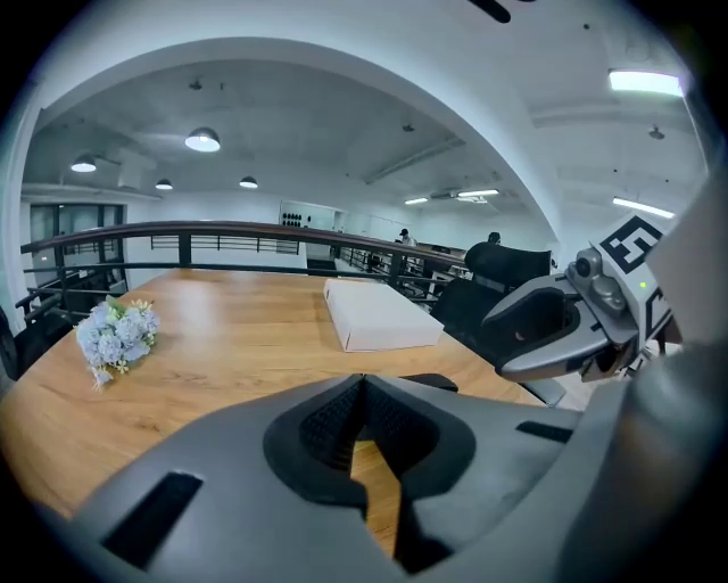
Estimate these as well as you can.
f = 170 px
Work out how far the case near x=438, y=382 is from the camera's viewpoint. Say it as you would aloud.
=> Twenty centimetres
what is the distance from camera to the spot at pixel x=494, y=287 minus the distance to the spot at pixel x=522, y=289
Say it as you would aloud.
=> Forty-three centimetres
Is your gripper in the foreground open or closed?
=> Mostly closed, with the tips touching
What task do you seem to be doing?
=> Probably handling the white box or flowers
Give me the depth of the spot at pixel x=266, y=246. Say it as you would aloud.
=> Four hundred seventy-one centimetres
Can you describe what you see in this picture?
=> A wide-angle view over a gripper shows a wooden table with a bunch of pale blue flowers and a white box, with a second gripper on the right and a railing and a large white room behind.
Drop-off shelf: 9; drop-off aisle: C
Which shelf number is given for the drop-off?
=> 9
